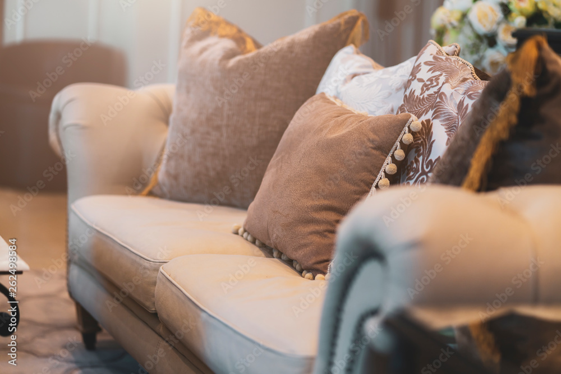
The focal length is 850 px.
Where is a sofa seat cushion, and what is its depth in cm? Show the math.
Pixel: (147, 237)
Opposite edges: (70, 242), (262, 250)
Apparent size = sqrt((262 - 70)^2 + (250 - 242)^2) = 192 px
Actual size: about 45.4 cm
Distance from the camera = focal length * actual size / apparent size = 850 * 45.4 / 192 = 201.0 cm
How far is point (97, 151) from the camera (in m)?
2.351
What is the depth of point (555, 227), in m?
1.244
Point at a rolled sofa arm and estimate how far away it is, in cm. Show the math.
Pixel: (109, 136)
Opposite edges: (67, 164), (173, 91)
Apparent size = sqrt((173 - 67)^2 + (164 - 91)^2) = 129 px
Actual size: about 36.8 cm
Distance from the camera = focal length * actual size / apparent size = 850 * 36.8 / 129 = 242.5 cm
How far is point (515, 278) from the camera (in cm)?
122.7
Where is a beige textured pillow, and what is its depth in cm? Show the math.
Pixel: (241, 104)
Opposite edges: (164, 196), (349, 11)
Apparent size = sqrt((349 - 164)^2 + (196 - 11)^2) = 262 px
Actual size: about 69.8 cm
Distance from the camera = focal length * actual size / apparent size = 850 * 69.8 / 262 = 226.5 cm
